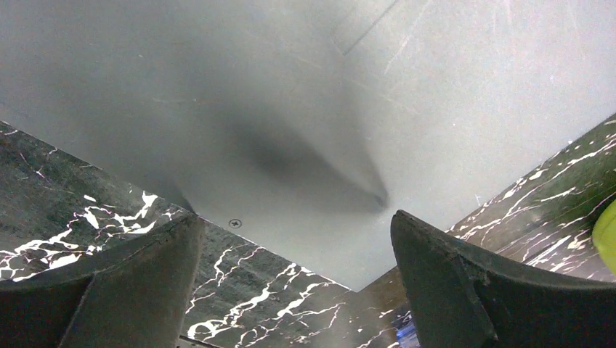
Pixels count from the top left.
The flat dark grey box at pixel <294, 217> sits 8 in from the camera.
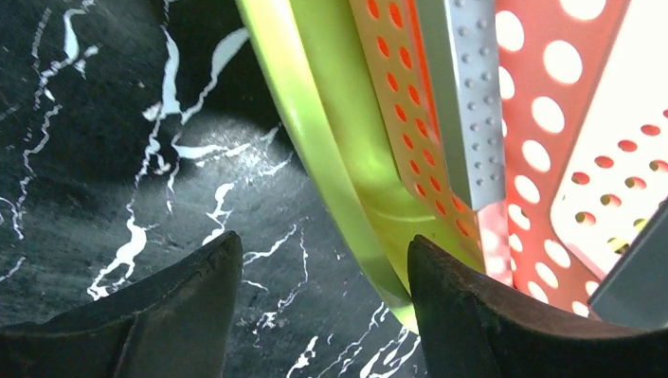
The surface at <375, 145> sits 7 in from the camera.
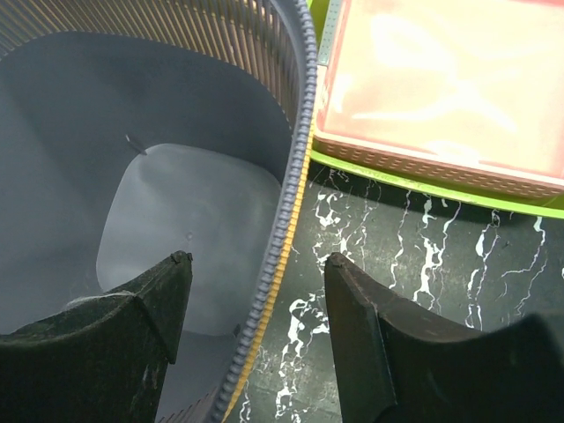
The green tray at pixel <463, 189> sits 16 in from the camera.
